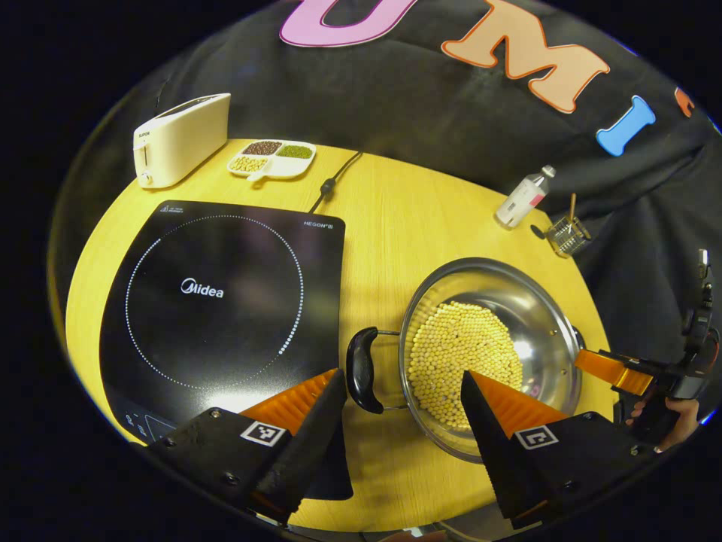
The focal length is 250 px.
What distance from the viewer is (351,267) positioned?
304 millimetres

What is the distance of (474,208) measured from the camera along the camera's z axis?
46.0 centimetres

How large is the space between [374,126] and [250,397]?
0.543m

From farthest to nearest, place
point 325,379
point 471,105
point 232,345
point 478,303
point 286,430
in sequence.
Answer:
point 471,105 > point 478,303 > point 232,345 > point 325,379 > point 286,430

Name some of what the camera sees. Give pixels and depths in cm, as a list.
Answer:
- beans (462, 354): 23.6 cm
- induction cooktop (226, 301): 18.5 cm
- table (406, 218): 38.7 cm

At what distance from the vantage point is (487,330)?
0.260 metres

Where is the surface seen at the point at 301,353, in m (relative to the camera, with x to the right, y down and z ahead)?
(-0.049, 0.072, 0.175)

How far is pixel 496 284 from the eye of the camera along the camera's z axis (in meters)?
0.263

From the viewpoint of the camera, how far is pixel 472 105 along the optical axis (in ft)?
1.091

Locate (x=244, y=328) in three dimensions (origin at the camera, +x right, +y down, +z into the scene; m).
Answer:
(-0.098, 0.052, 0.176)

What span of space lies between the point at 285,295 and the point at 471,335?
21.0 cm

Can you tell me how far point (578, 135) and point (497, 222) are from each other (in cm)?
36.0

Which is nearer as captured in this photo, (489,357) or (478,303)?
(489,357)

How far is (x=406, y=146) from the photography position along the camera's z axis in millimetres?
465

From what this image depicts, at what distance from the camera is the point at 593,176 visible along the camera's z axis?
37.8cm

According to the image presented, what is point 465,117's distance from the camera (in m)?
0.364

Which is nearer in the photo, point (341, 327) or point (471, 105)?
point (341, 327)

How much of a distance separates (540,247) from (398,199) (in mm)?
360
